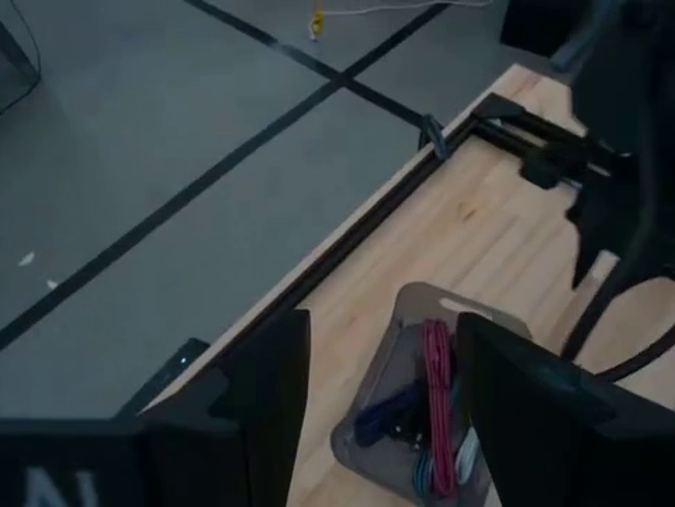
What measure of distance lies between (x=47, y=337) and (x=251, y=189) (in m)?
0.878

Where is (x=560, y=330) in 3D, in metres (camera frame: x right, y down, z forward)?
(0.258, 0.089, 0.517)

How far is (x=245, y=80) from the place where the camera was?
222.3 centimetres

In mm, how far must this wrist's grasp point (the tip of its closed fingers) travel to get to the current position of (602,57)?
213

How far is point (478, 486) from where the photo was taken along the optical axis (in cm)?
43.5

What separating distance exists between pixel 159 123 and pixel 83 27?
104.1cm

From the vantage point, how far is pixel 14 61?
7.603 feet

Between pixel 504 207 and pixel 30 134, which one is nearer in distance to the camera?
pixel 504 207

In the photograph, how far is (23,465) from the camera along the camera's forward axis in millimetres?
34

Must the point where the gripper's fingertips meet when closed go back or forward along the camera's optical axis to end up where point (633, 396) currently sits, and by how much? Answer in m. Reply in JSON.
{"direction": "back", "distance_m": 0.043}

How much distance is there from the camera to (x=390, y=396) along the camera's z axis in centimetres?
48.9

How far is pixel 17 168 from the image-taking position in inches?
79.09

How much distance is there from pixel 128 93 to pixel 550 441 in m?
2.541

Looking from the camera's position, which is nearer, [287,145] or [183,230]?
[183,230]

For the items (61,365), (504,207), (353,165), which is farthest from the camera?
(353,165)

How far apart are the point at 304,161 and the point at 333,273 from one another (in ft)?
4.535

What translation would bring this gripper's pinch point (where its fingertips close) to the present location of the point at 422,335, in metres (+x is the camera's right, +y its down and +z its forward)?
(0.086, 0.076, 0.418)

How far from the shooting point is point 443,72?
2.166 m

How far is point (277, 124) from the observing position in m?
2.038

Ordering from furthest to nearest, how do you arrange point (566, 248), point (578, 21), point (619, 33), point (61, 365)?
point (578, 21), point (61, 365), point (566, 248), point (619, 33)

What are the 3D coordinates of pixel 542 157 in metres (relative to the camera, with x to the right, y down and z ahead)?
(0.156, -0.073, 0.343)

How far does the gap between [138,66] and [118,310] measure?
55.53 inches

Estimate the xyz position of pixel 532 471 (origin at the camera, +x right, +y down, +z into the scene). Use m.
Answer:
(0.032, 0.035, 0.072)

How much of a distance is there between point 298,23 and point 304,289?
7.608 ft

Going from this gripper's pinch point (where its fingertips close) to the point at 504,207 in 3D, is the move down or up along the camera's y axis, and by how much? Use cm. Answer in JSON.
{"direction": "up", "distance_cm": 8.3}

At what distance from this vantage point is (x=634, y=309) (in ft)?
1.714

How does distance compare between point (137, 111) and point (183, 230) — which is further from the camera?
point (137, 111)
